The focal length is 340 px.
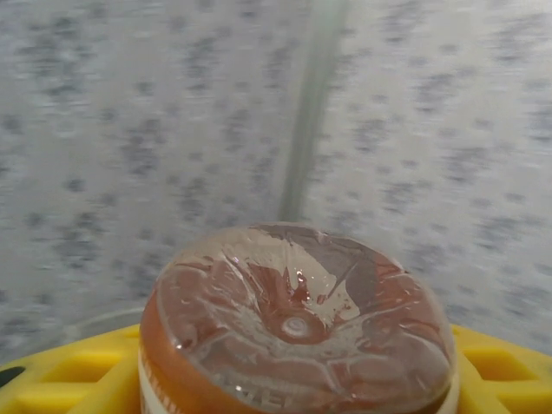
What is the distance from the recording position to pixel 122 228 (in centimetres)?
28.6

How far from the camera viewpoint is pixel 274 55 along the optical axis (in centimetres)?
37.2

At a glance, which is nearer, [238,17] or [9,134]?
[9,134]

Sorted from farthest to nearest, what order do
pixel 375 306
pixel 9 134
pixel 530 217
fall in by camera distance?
pixel 530 217 → pixel 9 134 → pixel 375 306

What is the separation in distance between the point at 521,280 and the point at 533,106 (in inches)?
7.56

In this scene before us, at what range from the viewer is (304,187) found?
49.4 centimetres

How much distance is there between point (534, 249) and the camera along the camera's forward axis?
364 millimetres

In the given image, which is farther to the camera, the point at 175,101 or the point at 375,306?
the point at 175,101

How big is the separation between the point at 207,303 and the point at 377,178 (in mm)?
397

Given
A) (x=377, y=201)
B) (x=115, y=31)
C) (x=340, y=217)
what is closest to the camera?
(x=115, y=31)

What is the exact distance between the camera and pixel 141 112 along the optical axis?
0.852 ft

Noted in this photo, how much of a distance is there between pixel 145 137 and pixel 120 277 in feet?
0.415

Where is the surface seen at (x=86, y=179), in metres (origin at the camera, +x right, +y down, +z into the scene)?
(-0.135, -0.020, 0.243)

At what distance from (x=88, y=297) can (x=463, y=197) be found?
397 millimetres

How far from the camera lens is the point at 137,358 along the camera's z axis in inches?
2.64

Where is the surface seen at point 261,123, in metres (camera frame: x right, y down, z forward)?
(-0.017, -0.097, 0.398)

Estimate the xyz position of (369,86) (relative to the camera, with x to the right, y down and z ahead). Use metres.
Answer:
(0.114, -0.147, 0.412)

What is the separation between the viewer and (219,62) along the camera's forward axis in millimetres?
307

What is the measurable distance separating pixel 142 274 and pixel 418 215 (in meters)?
0.326

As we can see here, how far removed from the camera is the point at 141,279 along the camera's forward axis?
32.7 centimetres

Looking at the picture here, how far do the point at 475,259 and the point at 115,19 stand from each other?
429 mm

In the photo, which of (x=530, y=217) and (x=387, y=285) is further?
(x=530, y=217)

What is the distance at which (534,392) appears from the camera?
2.19 inches
